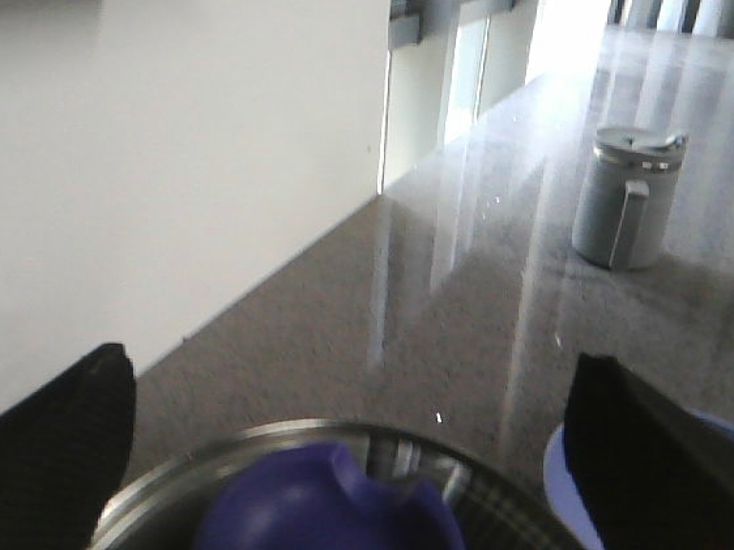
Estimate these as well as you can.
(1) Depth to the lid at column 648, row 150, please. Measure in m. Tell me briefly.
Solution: The camera is separated from the lid at column 648, row 150 by 0.618 m.
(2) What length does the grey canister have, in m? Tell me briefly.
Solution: The longest side of the grey canister is approximately 0.146 m.
